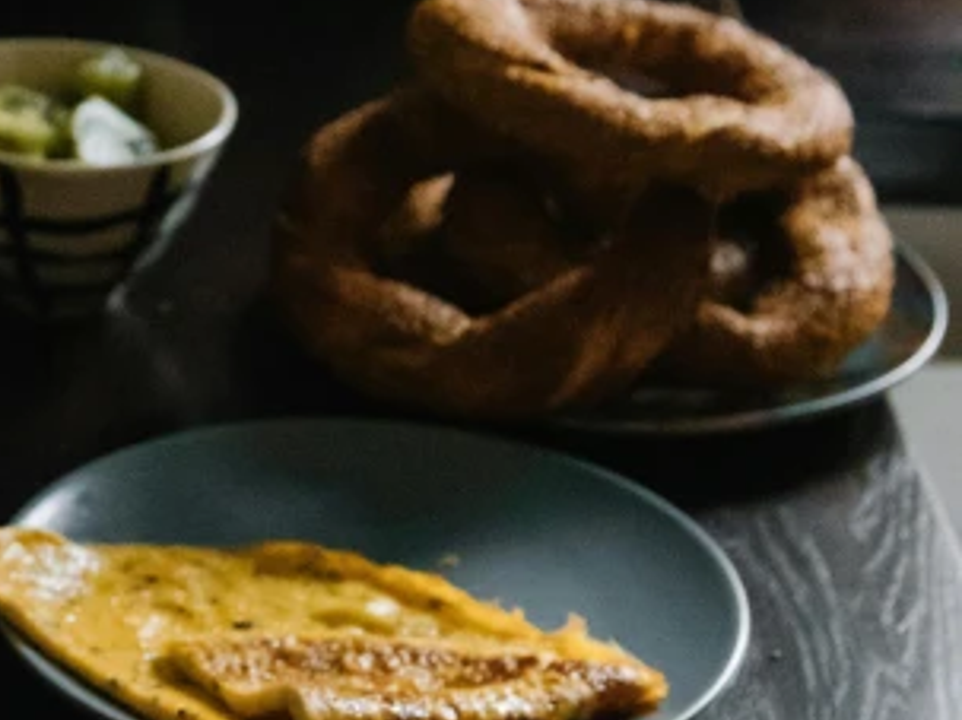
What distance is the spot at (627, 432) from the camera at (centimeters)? 110.9 centimeters.
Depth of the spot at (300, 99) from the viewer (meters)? Estimated at 1.361 meters.
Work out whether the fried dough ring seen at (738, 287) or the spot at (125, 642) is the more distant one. Farther: the fried dough ring seen at (738, 287)
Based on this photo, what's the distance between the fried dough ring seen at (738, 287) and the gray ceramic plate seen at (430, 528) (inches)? Roughly 5.9 inches.
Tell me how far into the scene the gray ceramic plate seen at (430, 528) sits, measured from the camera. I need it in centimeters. Approximately 106.7 centimeters.
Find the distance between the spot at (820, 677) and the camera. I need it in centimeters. It's about 101.6 centimeters away.
